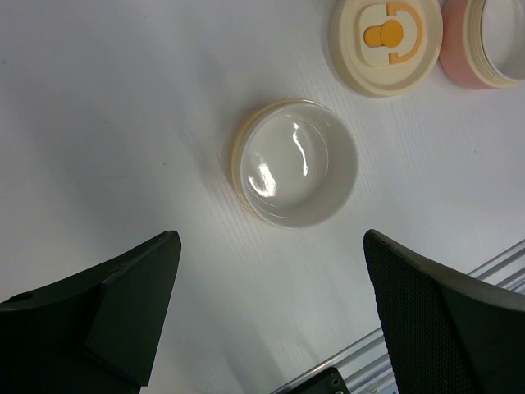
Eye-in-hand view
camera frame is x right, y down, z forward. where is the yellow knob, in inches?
(4.6, -6.2, 12.0)
